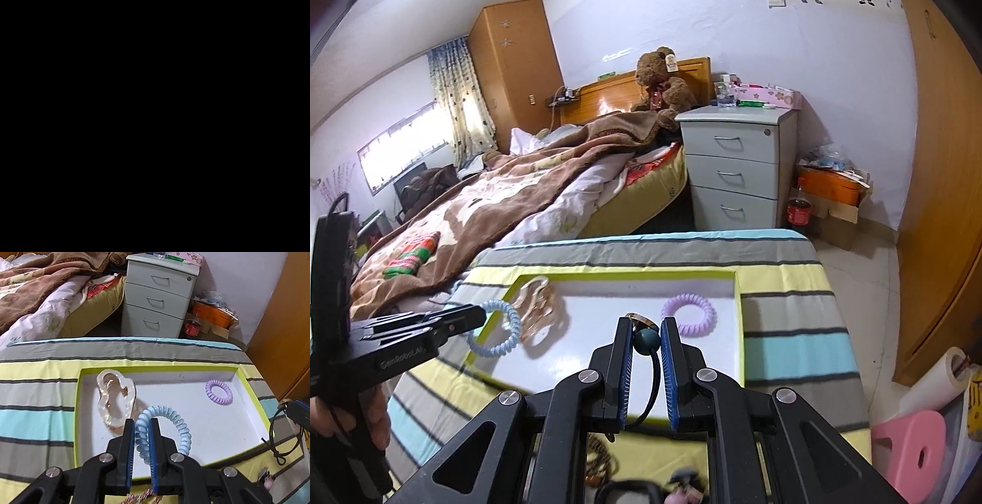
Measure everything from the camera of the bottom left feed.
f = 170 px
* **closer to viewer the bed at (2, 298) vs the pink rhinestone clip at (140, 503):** The pink rhinestone clip
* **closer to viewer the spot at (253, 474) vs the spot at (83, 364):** The spot at (253, 474)
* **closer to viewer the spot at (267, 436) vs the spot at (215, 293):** The spot at (267, 436)
